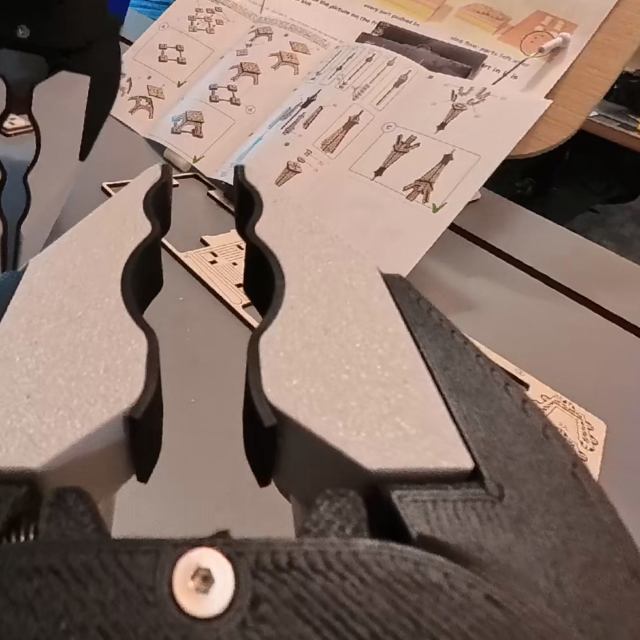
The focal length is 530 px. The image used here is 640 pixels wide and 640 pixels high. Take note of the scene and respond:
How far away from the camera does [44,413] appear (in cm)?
6.7

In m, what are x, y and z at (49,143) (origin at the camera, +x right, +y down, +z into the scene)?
(-0.125, -0.081, 0.212)

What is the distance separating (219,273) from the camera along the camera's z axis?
0.302 m

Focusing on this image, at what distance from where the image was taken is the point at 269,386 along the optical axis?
7.7cm

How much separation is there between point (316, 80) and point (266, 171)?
0.325ft

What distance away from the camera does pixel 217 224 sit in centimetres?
34.9

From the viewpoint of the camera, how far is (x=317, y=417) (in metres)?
0.075

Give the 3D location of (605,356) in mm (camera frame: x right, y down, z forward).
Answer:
(178, 15, 412)

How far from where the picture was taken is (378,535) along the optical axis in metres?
0.072

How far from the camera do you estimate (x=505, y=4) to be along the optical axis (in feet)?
1.349

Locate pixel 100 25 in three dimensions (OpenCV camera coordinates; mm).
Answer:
(-101, -136, 207)

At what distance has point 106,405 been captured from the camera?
6.9cm

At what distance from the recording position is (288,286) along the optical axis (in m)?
0.092
